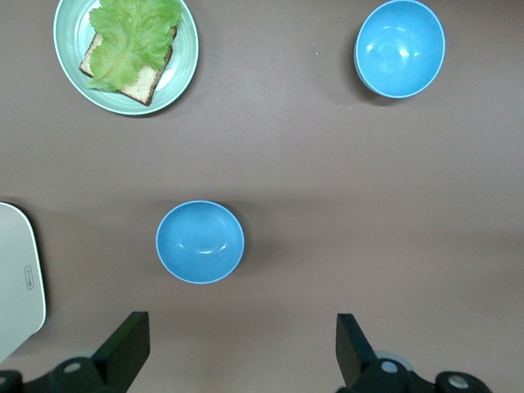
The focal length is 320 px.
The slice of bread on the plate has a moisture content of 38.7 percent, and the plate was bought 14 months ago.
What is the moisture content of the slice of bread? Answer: The bread's moisture content is 38.7 percent.
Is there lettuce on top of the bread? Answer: Yes, there is.
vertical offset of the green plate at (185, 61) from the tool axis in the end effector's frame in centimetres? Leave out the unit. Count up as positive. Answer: 24.1
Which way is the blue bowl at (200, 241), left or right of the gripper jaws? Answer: left
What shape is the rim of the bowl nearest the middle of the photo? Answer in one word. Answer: Round
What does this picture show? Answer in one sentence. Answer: Two blue bowls and a pale green plate holding bread topped with lettuce sit on a grey-brown surface, with part of a white object at the left and black gripper fingers at the bottom.
